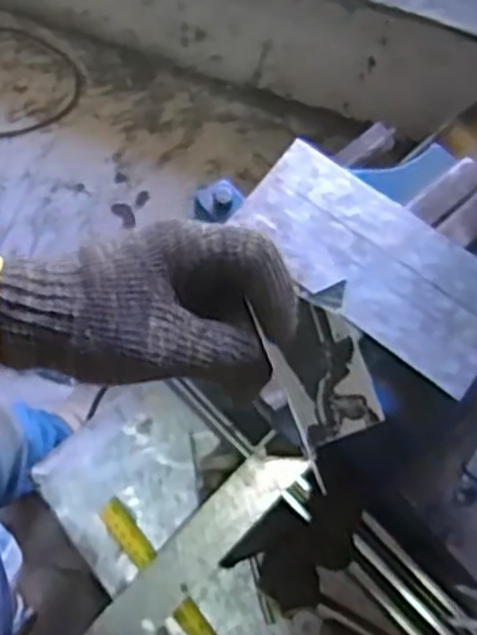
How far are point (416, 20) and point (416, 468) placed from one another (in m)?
0.78

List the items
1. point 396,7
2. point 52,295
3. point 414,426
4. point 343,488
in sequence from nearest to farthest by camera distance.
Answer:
point 52,295 → point 414,426 → point 343,488 → point 396,7

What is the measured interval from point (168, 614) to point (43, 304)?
486 mm

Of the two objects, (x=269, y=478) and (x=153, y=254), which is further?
(x=269, y=478)

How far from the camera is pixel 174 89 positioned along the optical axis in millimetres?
1483

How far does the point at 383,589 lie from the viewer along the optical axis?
793 millimetres

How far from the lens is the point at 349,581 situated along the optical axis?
2.624ft

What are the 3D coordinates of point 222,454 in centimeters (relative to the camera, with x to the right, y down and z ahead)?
(-1.8, 12.9, 80.5)

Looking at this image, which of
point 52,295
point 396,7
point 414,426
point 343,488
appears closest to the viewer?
point 52,295

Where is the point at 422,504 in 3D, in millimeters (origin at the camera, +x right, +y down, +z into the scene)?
(136, 136, 652)

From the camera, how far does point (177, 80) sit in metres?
1.49

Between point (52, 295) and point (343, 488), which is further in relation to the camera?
point (343, 488)

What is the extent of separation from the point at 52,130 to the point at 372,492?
3.246 feet

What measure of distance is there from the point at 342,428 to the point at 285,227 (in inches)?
8.32

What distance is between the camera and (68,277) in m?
0.38

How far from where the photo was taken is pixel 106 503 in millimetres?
803

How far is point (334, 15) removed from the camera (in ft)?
3.97

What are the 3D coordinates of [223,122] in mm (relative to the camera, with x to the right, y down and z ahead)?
(-27, -373, 1480)

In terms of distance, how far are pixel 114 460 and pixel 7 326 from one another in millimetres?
463

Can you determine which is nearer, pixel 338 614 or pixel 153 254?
pixel 153 254

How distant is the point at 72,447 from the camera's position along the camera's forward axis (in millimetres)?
812

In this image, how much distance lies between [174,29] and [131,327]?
113.6 centimetres

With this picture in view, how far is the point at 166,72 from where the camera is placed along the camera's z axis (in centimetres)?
148.0
